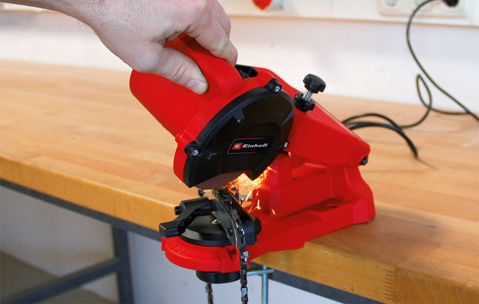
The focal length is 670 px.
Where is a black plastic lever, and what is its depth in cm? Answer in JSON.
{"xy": [185, 216], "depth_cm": 62.0}
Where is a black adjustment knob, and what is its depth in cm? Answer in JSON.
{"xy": [311, 90], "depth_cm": 63.6}
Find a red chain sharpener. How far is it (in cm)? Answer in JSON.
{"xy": [256, 145], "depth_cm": 58.9}
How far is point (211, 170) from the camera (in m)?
0.577
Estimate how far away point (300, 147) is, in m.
0.644
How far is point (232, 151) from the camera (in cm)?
57.8
